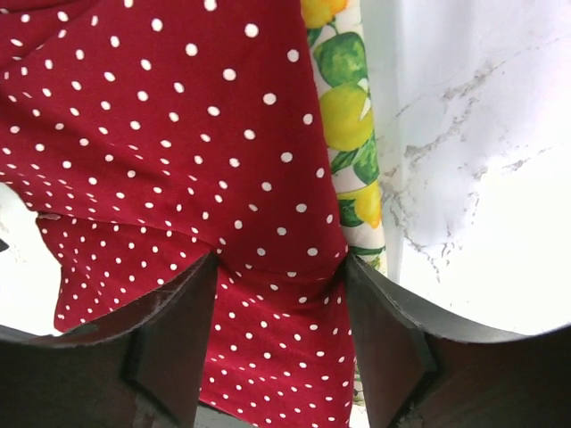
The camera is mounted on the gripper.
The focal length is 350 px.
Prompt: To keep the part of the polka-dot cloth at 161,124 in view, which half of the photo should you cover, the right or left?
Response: right

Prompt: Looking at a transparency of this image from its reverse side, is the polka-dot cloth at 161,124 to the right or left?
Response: right

